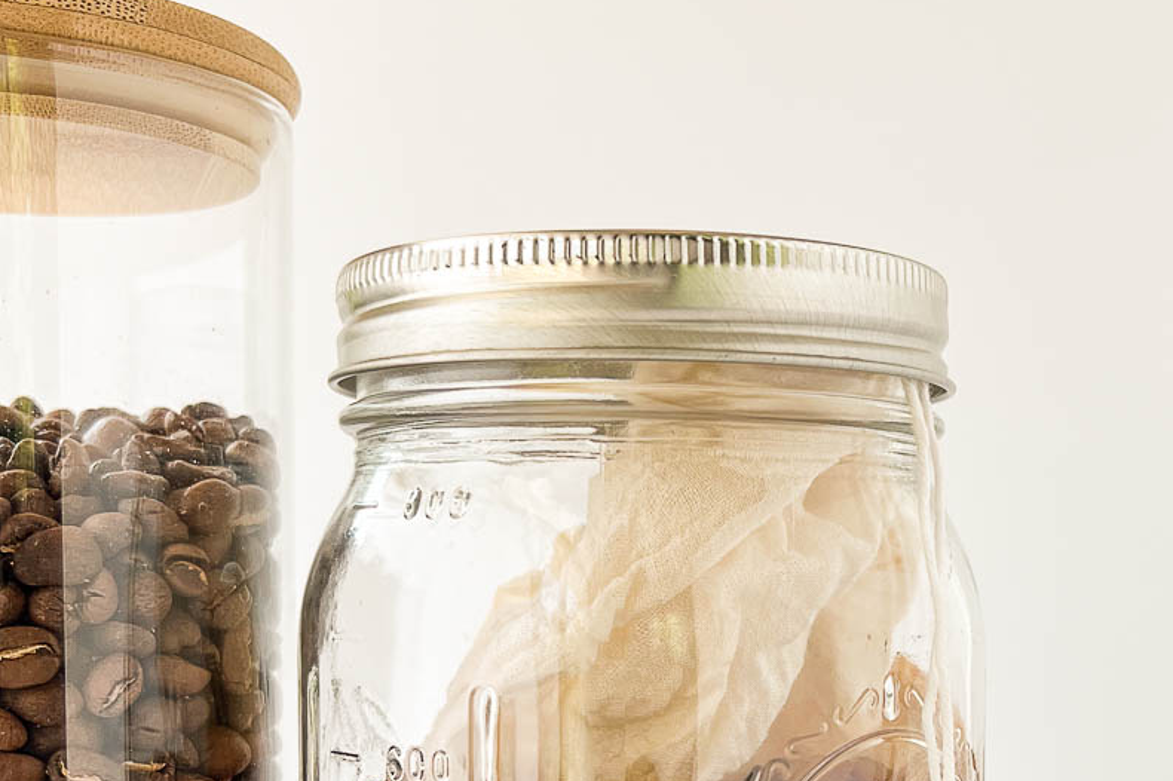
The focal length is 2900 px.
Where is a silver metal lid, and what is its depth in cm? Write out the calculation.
Location: (640, 303)
Endpoints: (337, 294), (945, 308)
Span in the image = sqrt((945 - 337)**2 + (308 - 294)**2) = 608 px
Real span ~ 8.5 cm
Distance from the camera = focal length * real span / span in the image = 2900 * 8.5 / 608 = 40.5 cm
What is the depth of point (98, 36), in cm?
42.1
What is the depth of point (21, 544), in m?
0.419
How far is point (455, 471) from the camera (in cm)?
42.8
